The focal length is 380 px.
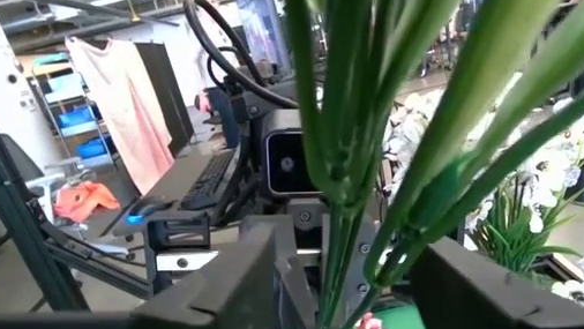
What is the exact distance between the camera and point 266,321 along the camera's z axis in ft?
0.303

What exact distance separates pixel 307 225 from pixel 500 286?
163 millimetres

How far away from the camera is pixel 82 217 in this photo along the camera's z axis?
272.7 centimetres

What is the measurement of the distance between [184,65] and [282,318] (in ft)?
18.385

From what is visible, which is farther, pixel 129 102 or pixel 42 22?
pixel 42 22

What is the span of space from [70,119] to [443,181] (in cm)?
545.9

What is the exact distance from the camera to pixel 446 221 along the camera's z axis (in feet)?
0.287

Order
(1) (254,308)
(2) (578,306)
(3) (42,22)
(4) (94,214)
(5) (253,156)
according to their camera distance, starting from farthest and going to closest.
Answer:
(3) (42,22) > (4) (94,214) > (5) (253,156) > (1) (254,308) > (2) (578,306)

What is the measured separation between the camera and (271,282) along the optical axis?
0.097m

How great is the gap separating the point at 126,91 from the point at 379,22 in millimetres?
4443

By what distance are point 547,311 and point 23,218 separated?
0.623m

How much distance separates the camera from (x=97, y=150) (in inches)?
187.13

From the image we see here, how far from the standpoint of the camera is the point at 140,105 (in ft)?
13.962

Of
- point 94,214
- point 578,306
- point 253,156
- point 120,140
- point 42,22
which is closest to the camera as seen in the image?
point 578,306

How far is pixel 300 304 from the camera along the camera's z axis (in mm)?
160

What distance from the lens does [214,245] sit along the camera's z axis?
0.764 ft

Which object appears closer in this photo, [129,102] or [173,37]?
[129,102]

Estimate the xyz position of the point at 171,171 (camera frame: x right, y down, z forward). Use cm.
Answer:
(-45.4, 2.7, 142.9)

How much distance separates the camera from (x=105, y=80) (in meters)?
3.991

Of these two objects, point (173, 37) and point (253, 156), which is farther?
point (173, 37)

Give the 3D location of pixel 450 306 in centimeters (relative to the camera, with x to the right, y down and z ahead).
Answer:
(3.3, 3.0, 7.5)

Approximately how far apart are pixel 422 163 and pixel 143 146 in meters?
4.428

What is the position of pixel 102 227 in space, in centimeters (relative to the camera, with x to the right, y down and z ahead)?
(-148.8, 50.1, 296.3)
